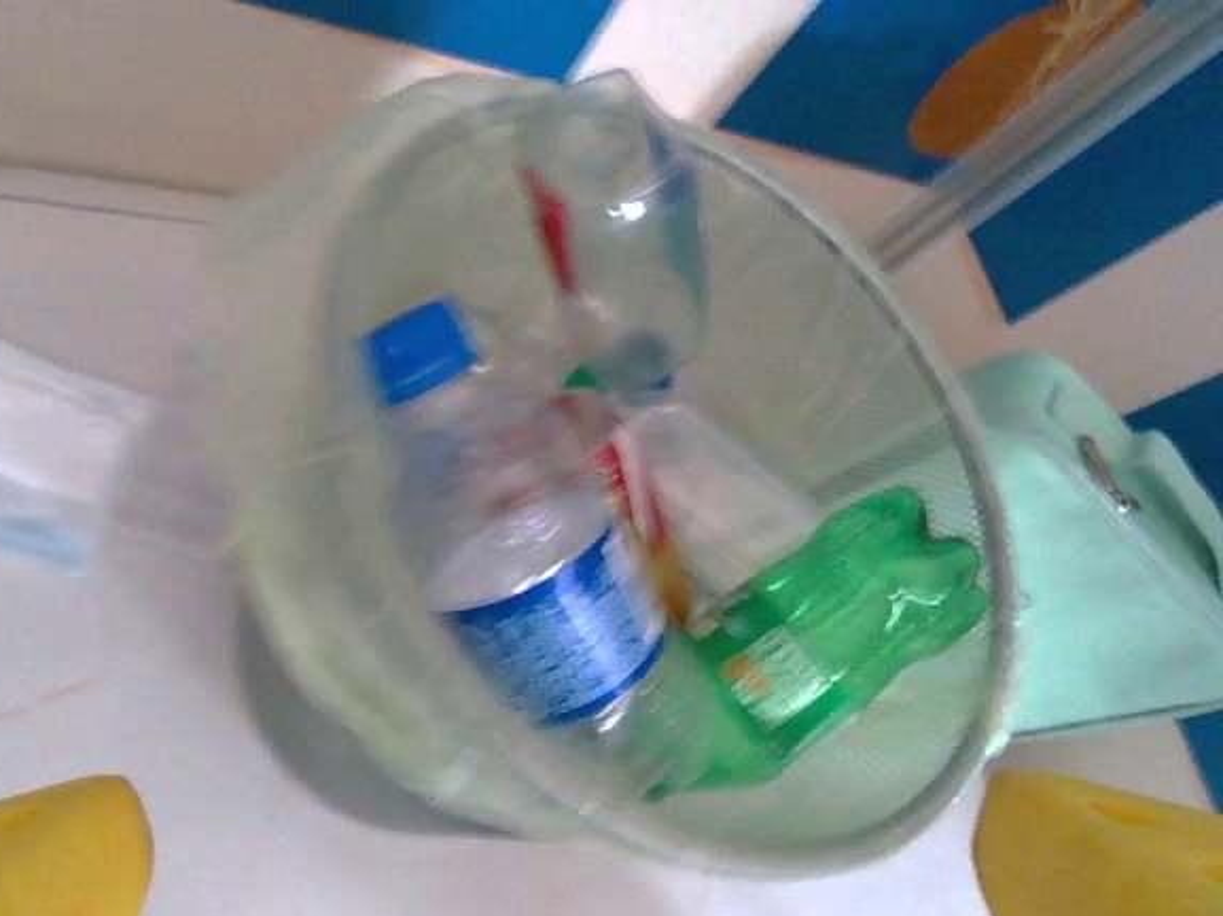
The span of the blue cap located at x=420, y=348 from edge to edge is 2cm.
Relative to the camera, the blue cap located at x=420, y=348 sits at a depth of 21cm.
Depth comparison of the blue label located at x=571, y=641 and the green bottle: the farther is the green bottle.
